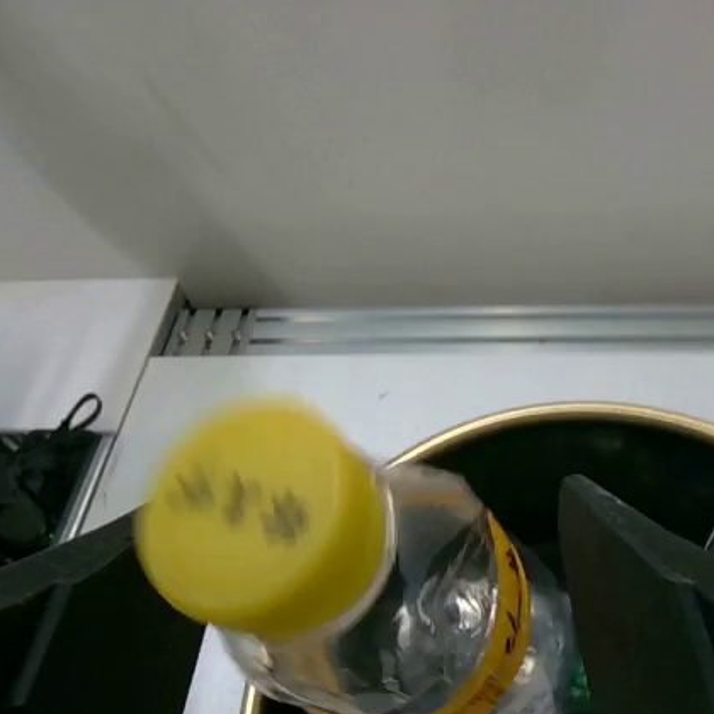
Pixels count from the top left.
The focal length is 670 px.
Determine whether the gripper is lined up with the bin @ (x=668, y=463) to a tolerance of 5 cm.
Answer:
No.
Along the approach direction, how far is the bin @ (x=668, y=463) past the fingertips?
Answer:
0.065 m.
